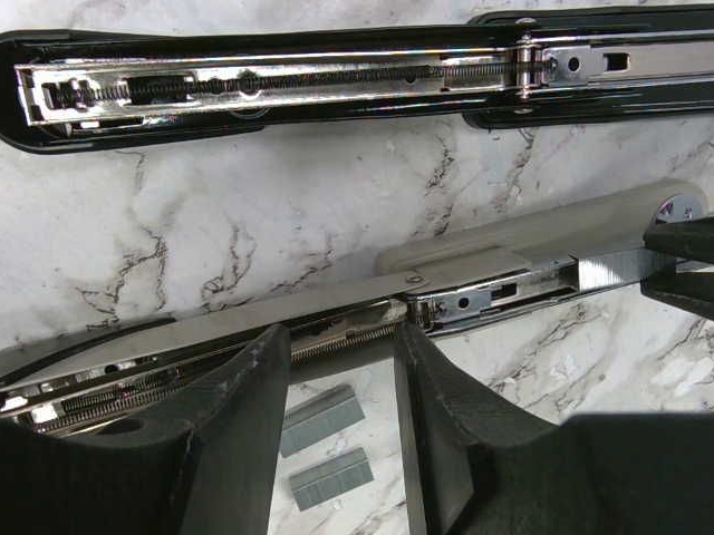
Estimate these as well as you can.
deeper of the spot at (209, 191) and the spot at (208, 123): spot at (209, 191)
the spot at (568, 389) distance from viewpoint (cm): 22.9
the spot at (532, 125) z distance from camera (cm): 17.4
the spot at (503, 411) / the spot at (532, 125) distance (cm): 12.7
